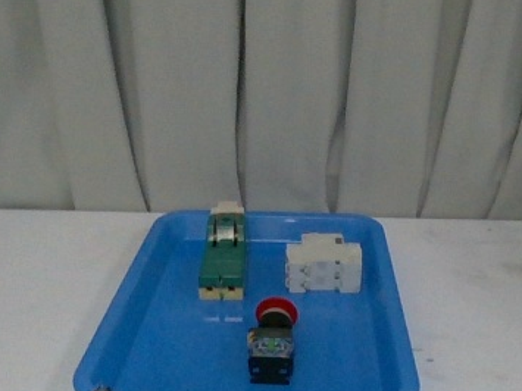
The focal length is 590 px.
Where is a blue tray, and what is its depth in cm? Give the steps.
Position in the image: (144, 354)
Opposite edges: (109, 308), (403, 319)
Size in pixels = sqrt((403 - 109)**2 + (319 - 308)**2) = 294 px
Physical size ~ 26.1 cm
Depth = focal length * physical size / size in pixels = 590 * 26.1 / 294 = 52.4 cm
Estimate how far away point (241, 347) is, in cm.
52.6
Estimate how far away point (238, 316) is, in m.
0.568
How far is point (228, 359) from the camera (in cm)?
51.2
